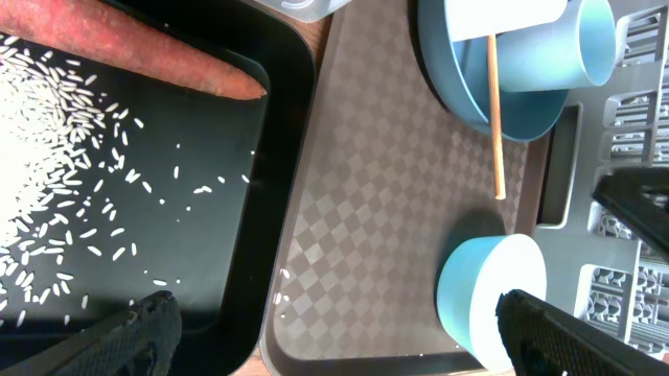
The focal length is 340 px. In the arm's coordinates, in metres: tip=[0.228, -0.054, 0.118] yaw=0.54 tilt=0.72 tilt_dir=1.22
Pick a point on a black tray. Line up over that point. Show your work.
Black tray: at (222, 264)
Where the gripper would land: (215, 241)
Error right in the image ≈ 0.004 m
Error up in the image ≈ -0.015 m
Image right, in the arm's axes = (cos(yaw), sin(yaw)) = (cos(0.54), sin(0.54)) = (0.858, 0.514)
Image up, in the arm's axes = (-sin(yaw), cos(yaw)) = (-0.514, 0.858)
Move = error right × image right + error up × image up = 0.004 × (0.858, 0.514) + (-0.015) × (-0.514, 0.858) = (0.011, -0.011) m
Target = tip + move = (0.228, -0.054) + (0.011, -0.011) = (0.239, -0.065) m
Distance to move = √(0.011² + (-0.011)²) = 0.016 m
Lined up before moving (within 0.02 m)? 0.016 < 0.02, so yes
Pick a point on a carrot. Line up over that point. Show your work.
Carrot: at (85, 27)
Where the gripper would land: (215, 241)
Error right in the image ≈ -0.060 m
Error up in the image ≈ 0.099 m
Image right, in the arm's axes = (cos(yaw), sin(yaw)) = (cos(0.54), sin(0.54)) = (0.858, 0.514)
Image up, in the arm's axes = (-sin(yaw), cos(yaw)) = (-0.514, 0.858)
Move = error right × image right + error up × image up = -0.060 × (0.858, 0.514) + 0.099 × (-0.514, 0.858) = (-0.102, 0.054) m
Target = tip + move = (0.228, -0.054) + (-0.102, 0.054) = (0.126, 0.000) m
Distance to move = √((-0.102)² + 0.054²) = 0.115 m
Lined up before moving (within 0.02 m)? 0.115 ≥ 0.02, so no
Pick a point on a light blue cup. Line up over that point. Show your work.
Light blue cup: at (496, 265)
Where the gripper would land: (215, 241)
Error right in the image ≈ 0.210 m
Error up in the image ≈ -0.033 m
Image right, in the arm's axes = (cos(yaw), sin(yaw)) = (cos(0.54), sin(0.54)) = (0.858, 0.514)
Image up, in the arm's axes = (-sin(yaw), cos(yaw)) = (-0.514, 0.858)
Move = error right × image right + error up × image up = 0.210 × (0.858, 0.514) + (-0.033) × (-0.514, 0.858) = (0.197, 0.080) m
Target = tip + move = (0.228, -0.054) + (0.197, 0.080) = (0.425, 0.026) m
Distance to move = √(0.197² + 0.080²) = 0.213 m
Lined up before moving (within 0.02 m)? 0.213 ≥ 0.02, so no
